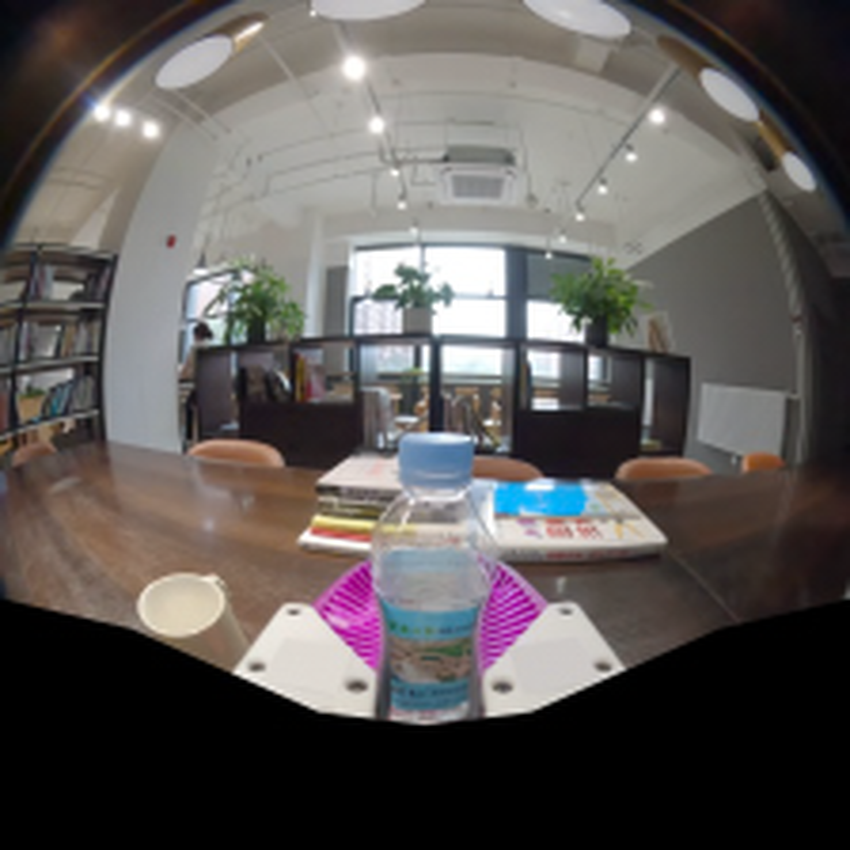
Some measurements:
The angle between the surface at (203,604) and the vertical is 79°.
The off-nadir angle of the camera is 82°.
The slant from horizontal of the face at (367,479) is 1°.
